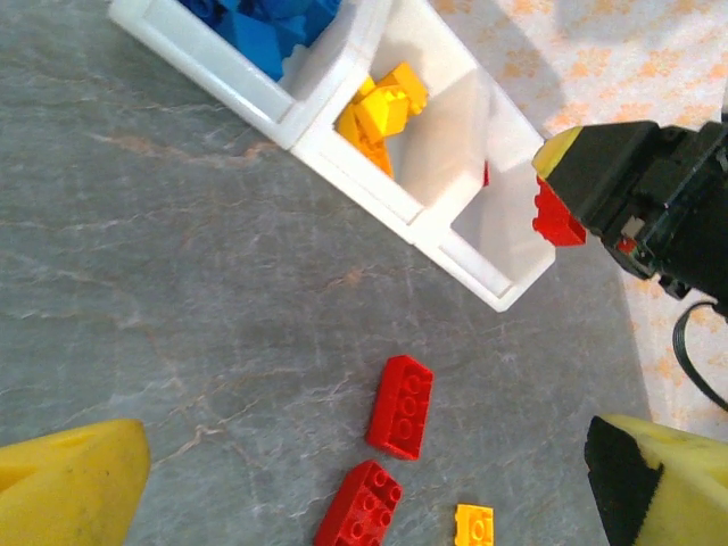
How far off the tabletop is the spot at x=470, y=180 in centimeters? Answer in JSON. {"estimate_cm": 7.8}
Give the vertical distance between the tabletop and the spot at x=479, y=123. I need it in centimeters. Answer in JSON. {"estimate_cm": 7.9}
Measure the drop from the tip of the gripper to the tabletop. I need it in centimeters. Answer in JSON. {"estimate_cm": 16.6}
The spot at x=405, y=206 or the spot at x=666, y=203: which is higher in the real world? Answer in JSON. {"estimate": "spot at x=666, y=203"}
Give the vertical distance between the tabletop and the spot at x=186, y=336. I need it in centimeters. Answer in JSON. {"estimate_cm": 0.0}
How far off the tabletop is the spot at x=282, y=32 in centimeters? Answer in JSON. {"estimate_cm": 3.1}
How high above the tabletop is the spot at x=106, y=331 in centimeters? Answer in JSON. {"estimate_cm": 0.0}
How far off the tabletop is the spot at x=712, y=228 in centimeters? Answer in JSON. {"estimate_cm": 20.8}
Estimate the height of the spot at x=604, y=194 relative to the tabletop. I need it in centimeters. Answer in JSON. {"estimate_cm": 17.0}
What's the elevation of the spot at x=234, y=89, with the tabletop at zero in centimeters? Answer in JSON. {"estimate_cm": 3.6}
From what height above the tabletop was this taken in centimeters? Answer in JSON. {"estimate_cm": 24.1}
